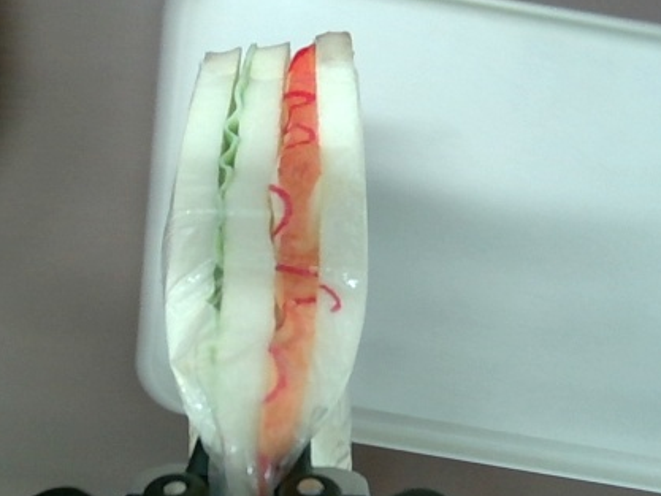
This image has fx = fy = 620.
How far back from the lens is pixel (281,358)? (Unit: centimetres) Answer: 12.9 centimetres, roughly.
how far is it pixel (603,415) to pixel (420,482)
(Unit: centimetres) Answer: Approximately 12.3 centimetres.
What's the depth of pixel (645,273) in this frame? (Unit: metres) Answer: The depth is 0.362 metres.
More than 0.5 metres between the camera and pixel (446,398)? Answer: no
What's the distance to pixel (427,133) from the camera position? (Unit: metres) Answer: Around 0.341 metres.
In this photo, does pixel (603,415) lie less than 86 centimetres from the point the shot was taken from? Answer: yes
